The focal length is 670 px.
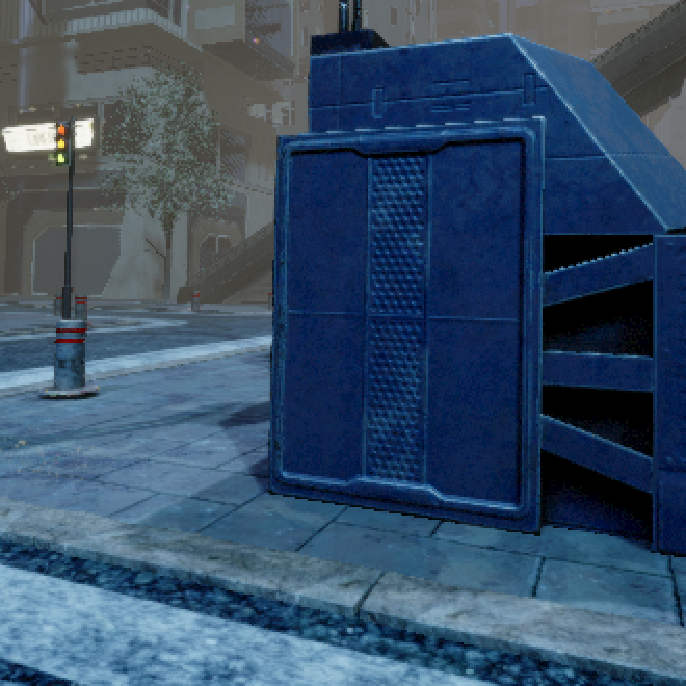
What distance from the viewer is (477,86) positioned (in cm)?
265

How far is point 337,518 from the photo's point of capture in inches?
112

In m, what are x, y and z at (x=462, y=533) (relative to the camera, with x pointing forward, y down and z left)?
(2.72, 0.73, -0.47)

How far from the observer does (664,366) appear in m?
2.50

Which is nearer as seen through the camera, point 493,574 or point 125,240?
point 493,574

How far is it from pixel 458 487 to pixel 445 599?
731mm

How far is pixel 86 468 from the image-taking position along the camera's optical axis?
3.47m

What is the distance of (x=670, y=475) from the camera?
2.53 m

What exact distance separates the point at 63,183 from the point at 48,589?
1228 inches

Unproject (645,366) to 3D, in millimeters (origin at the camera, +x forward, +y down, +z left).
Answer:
(2527, 75, -1130)

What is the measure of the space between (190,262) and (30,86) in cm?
1123

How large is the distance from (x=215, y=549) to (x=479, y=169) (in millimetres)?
1764

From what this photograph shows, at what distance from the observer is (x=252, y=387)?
6131mm

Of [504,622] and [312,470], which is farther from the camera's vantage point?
[312,470]

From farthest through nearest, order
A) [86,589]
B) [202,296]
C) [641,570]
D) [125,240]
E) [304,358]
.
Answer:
[125,240] > [202,296] > [304,358] > [641,570] > [86,589]

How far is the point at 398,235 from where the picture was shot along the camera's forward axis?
281 cm

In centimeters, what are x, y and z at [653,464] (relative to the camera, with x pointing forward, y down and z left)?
(254, 43, -115)

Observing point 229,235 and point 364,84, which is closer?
point 364,84

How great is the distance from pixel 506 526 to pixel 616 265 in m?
1.12

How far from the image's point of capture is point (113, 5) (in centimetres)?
2862

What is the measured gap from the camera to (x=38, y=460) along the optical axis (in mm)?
3595

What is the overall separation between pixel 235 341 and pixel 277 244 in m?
7.66

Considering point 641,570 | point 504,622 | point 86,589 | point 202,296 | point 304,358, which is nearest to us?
point 504,622
